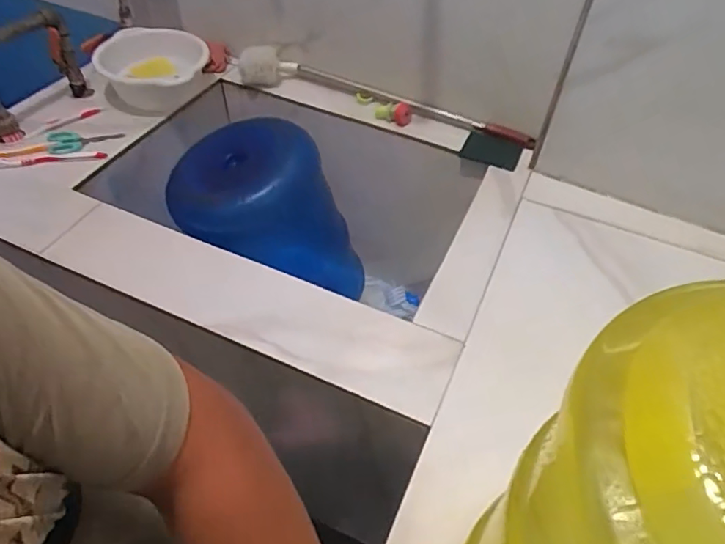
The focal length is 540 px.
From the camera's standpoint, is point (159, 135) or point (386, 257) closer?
point (159, 135)

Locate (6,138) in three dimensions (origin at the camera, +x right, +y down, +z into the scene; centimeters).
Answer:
(-61.3, -22.9, 92.8)

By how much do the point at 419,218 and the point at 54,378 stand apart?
93.1 cm

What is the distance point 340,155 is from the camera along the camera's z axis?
42.60 inches

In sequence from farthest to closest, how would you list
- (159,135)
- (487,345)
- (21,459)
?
(159,135) → (487,345) → (21,459)

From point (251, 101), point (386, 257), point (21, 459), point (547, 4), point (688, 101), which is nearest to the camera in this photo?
point (21, 459)

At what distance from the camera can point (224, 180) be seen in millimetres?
854

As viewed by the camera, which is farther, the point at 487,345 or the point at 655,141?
the point at 655,141

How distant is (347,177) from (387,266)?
0.24 meters

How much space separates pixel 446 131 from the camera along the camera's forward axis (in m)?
1.02

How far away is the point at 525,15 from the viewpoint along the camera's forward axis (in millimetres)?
918

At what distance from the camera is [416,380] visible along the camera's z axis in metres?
0.66

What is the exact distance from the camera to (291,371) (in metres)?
0.67

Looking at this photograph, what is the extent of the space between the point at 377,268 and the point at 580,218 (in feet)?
1.67

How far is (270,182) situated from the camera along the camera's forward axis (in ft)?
2.64

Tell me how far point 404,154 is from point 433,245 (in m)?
0.24

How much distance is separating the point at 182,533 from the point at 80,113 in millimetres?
912

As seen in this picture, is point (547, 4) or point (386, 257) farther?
point (386, 257)

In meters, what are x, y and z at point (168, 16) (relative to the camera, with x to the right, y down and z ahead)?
(-0.381, -0.504, 1.061)

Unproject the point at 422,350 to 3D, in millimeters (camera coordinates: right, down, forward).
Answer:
(77, 100, 686)

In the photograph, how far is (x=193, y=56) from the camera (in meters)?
1.04

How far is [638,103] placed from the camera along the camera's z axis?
81.4 cm

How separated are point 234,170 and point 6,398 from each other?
63.7cm
